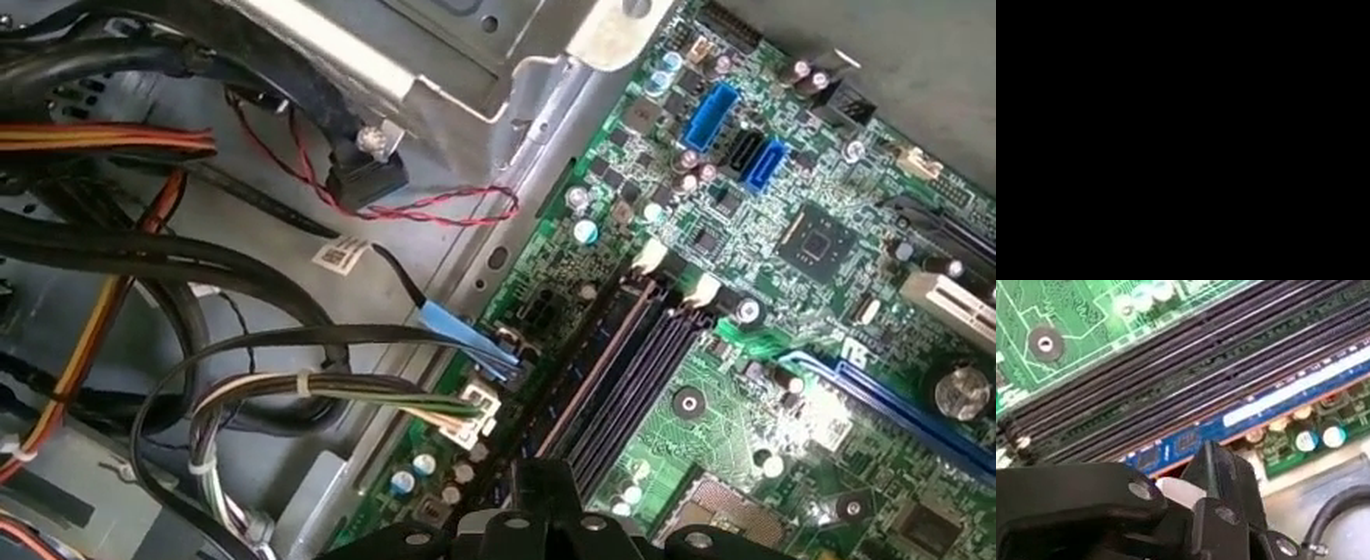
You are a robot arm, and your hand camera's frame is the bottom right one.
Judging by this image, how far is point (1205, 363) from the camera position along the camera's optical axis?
0.663 ft

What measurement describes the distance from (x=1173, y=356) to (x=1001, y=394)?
63 millimetres

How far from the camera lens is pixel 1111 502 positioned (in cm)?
10.3

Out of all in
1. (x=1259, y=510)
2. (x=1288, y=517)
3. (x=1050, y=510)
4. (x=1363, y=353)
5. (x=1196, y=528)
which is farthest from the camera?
(x=1288, y=517)

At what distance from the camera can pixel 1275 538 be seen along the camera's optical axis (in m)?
0.13

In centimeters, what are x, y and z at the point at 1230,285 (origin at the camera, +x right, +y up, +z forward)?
(1.6, 4.4, 19.6)

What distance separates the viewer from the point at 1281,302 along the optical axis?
192 mm

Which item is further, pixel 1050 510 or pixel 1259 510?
pixel 1259 510

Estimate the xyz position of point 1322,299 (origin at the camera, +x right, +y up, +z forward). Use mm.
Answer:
(45, 38, 192)

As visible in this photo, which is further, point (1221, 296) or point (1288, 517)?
point (1288, 517)

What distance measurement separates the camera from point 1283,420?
7.71 inches

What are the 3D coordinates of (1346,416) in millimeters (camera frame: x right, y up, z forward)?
(59, 1, 209)

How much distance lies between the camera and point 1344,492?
0.744 ft

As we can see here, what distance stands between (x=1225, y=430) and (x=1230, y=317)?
3.9 centimetres

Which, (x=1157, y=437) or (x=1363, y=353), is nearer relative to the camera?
(x=1363, y=353)

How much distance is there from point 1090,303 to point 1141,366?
0.086ft

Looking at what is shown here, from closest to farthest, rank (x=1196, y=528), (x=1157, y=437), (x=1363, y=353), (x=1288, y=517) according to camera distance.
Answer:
1. (x=1196, y=528)
2. (x=1363, y=353)
3. (x=1157, y=437)
4. (x=1288, y=517)

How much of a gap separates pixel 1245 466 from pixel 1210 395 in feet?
0.16

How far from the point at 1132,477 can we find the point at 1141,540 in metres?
0.01

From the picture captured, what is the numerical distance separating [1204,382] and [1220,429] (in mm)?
23

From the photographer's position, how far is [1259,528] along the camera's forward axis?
132mm

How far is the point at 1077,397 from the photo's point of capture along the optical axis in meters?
0.20

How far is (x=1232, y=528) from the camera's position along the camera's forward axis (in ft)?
0.38
